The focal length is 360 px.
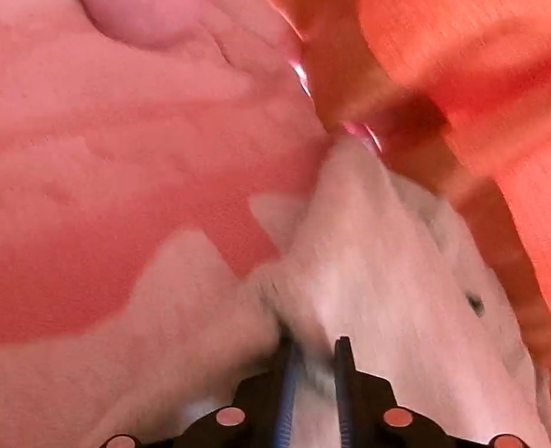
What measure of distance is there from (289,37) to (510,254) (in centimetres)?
23.7

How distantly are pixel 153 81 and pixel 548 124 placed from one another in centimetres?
22.0

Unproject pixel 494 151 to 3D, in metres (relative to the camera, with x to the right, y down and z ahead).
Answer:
(0.143, -0.052, 0.206)

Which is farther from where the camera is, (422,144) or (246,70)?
(422,144)

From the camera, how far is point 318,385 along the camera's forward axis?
10.8 centimetres

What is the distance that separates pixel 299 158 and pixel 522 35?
0.148m

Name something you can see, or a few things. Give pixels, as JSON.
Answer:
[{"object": "blanket", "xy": [21, 165]}, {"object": "small garment", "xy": [374, 272]}]

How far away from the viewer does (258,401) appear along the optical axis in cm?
8.4

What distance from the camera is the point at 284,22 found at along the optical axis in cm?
20.8

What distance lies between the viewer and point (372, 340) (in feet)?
0.441

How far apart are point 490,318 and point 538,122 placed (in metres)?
0.159

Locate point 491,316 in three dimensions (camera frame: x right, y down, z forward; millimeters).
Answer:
(174, 72, 249)

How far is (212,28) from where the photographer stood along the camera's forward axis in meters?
0.177

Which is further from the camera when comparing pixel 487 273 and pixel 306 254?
pixel 487 273

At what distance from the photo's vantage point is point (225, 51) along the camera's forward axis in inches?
7.10

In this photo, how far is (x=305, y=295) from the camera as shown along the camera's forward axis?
0.401ft

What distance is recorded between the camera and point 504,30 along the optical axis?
150mm
